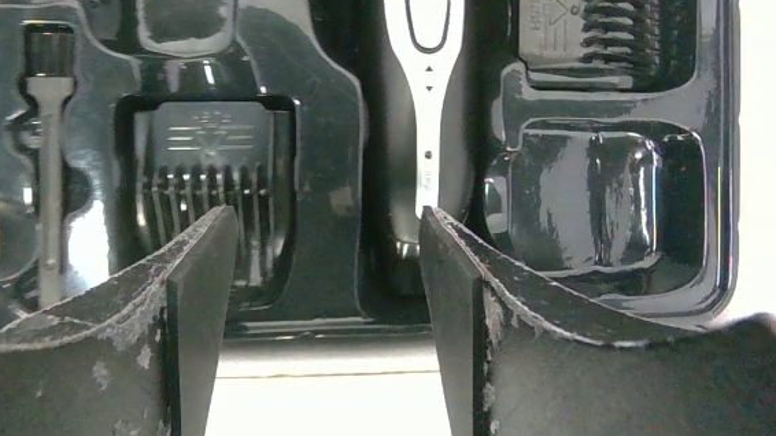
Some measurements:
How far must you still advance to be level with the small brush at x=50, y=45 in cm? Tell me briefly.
The approach-axis offset between the TCP and the small brush at x=50, y=45 is 4.3 centimeters.
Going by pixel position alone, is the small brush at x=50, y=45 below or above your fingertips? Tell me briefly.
The small brush at x=50, y=45 appears above the fingertips in the frame.
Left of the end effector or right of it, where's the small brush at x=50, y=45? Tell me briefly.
Relative to the gripper, the small brush at x=50, y=45 is on the left.
